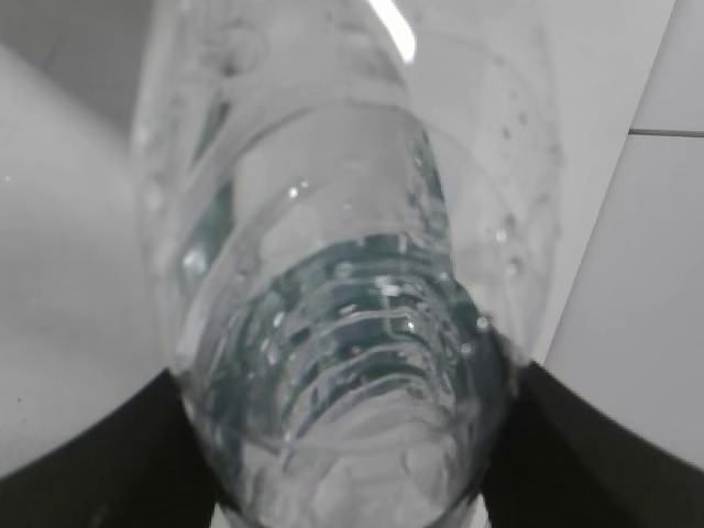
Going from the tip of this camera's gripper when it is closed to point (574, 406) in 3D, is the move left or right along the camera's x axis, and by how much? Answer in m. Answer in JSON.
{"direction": "right", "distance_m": 0.036}

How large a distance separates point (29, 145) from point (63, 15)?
3.9cm

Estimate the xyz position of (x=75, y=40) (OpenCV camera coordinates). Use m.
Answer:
(-0.082, -0.060, 0.160)

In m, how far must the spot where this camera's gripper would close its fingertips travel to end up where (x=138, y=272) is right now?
0.097

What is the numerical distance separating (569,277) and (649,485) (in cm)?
40.9

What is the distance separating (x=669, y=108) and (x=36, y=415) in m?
0.511

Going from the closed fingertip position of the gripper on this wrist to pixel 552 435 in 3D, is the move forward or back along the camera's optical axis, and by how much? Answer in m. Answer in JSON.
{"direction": "back", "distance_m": 0.046}

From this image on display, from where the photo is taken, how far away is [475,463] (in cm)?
10.3

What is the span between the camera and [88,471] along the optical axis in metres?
0.068

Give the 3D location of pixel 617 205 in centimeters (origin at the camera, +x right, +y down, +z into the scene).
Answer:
(22.3, -3.3, 46.1)

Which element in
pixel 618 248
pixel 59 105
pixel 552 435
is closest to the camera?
pixel 552 435

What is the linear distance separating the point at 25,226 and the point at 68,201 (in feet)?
0.044

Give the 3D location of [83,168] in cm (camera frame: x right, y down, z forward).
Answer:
(-8.3, -2.3, 16.6)

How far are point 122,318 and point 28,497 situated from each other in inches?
5.00

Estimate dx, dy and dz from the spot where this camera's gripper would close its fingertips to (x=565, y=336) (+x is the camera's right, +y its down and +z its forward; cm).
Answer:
(17.2, 4.9, 31.8)

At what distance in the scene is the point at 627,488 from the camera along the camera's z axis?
0.204 feet

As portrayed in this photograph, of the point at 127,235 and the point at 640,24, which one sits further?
the point at 640,24

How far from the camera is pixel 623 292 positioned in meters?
0.427

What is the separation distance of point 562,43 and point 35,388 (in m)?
0.373

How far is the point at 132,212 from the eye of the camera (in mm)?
179

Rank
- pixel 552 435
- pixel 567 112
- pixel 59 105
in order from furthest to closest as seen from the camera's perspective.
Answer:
pixel 567 112
pixel 59 105
pixel 552 435

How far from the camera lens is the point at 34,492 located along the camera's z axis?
0.063 metres

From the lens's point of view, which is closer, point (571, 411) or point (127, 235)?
point (571, 411)

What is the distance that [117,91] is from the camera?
0.170 m

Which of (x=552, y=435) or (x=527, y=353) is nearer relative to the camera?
(x=552, y=435)

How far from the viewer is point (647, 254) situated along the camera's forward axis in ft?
1.408

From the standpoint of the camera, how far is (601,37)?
1.390 feet
